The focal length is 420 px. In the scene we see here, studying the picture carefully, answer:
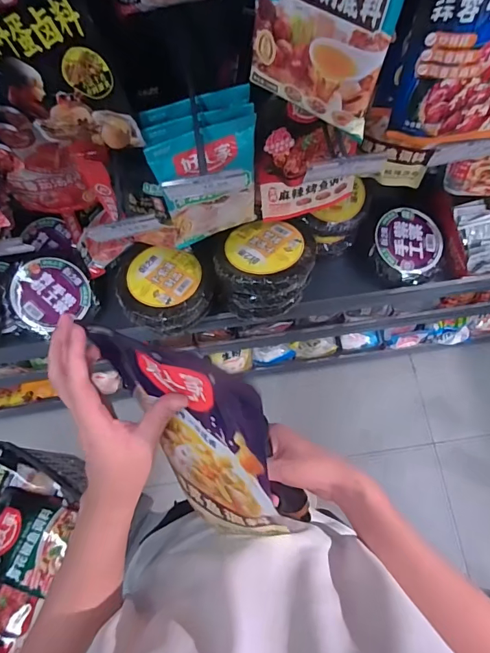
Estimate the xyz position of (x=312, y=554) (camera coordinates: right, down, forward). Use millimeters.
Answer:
(65, 220, 401)

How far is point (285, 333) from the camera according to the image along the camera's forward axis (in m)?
1.233

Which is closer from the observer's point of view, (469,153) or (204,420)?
(204,420)

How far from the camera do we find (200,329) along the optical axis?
1.005 m

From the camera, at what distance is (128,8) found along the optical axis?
543 millimetres

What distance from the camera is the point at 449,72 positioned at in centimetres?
42.8

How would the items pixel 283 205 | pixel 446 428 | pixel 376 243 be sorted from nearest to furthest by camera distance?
pixel 283 205 → pixel 376 243 → pixel 446 428

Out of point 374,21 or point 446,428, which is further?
point 446,428

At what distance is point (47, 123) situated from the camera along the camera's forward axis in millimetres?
571

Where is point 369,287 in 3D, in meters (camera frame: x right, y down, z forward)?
(0.305, -0.096, 1.021)

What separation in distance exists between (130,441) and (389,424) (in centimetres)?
141.1

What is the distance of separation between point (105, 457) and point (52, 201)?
71.4 cm

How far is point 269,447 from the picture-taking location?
1.541 ft

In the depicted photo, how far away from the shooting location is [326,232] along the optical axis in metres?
0.987

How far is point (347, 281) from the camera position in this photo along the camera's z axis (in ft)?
3.374

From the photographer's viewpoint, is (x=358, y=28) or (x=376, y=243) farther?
(x=376, y=243)

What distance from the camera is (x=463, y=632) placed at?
35.8 centimetres

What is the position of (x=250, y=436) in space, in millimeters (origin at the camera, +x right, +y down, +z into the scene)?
(4, 85, 323)

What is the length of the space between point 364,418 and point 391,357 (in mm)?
257

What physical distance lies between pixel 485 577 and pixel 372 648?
1726mm

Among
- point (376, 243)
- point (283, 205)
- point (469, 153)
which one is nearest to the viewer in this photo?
point (469, 153)

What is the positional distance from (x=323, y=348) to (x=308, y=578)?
42.27 inches

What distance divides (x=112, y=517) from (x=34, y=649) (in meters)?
0.125
